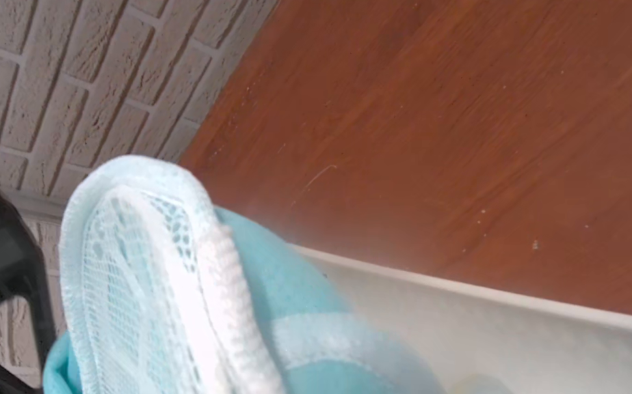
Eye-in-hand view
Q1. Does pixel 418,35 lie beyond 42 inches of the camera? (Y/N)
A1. N

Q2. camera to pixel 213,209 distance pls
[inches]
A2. approx. 4.0 inches

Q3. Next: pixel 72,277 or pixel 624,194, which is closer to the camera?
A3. pixel 72,277

